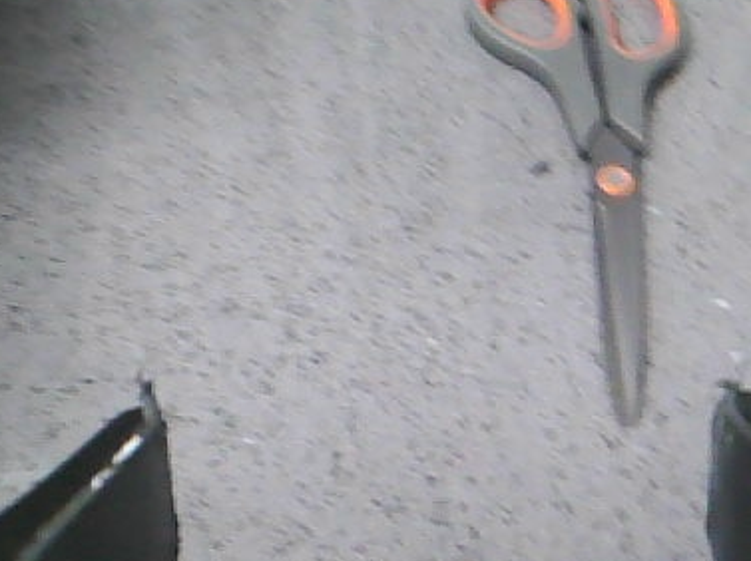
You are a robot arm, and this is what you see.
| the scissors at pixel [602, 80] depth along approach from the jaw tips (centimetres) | 22.9 |
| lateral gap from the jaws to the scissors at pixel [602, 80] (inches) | 2.3 right |
